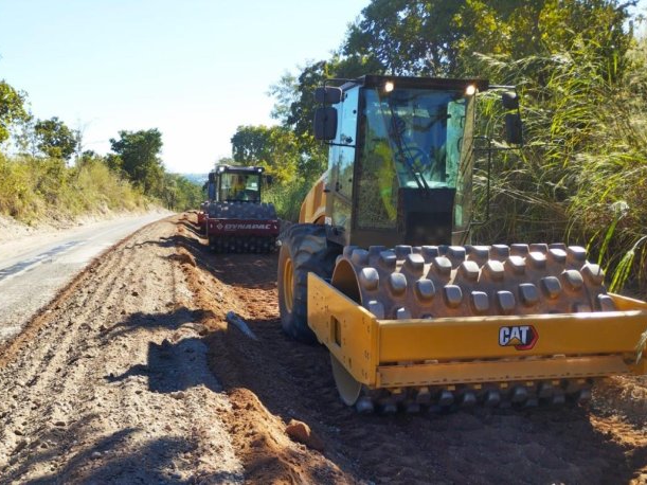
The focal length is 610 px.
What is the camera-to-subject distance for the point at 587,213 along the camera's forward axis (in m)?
6.00

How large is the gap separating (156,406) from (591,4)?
390 inches

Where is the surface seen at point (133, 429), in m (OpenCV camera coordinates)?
(-1.16, 1.15, 3.68)

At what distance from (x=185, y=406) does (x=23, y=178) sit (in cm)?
2264

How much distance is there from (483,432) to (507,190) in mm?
3969

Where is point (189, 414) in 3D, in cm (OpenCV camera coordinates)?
(-90, 115, 402)

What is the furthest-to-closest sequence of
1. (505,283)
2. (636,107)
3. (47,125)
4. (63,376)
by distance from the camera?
1. (47,125)
2. (636,107)
3. (63,376)
4. (505,283)

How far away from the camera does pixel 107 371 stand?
4.99m

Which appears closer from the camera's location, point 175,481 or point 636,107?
point 175,481

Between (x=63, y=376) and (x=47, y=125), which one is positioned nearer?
(x=63, y=376)

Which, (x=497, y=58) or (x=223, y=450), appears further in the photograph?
(x=497, y=58)

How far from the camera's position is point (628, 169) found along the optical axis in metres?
5.08

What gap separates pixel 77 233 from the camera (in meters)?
22.4

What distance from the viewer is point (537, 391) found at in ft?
13.6

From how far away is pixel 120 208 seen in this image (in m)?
43.6

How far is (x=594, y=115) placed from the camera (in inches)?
243

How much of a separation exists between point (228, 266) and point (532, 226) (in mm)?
8150

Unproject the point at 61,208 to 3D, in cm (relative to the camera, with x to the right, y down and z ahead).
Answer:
(-1256, -165, 2867)

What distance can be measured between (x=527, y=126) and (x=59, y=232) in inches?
792

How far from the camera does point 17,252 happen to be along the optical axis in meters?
14.8

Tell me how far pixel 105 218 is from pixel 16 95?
20196mm

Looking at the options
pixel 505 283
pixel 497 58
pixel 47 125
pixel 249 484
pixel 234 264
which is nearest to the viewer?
pixel 249 484

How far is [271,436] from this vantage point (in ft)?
12.1
